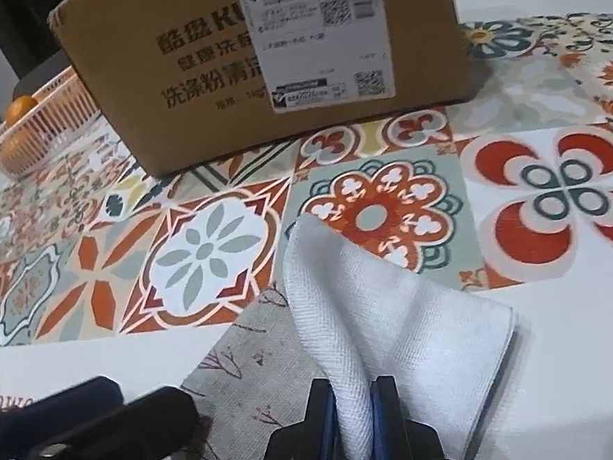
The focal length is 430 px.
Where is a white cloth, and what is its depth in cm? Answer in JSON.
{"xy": [369, 318], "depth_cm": 13.1}
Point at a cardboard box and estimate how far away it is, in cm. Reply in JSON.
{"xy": [157, 40], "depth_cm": 19.7}
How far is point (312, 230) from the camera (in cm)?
14.0
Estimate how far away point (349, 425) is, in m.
0.106
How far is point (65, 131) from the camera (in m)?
0.453
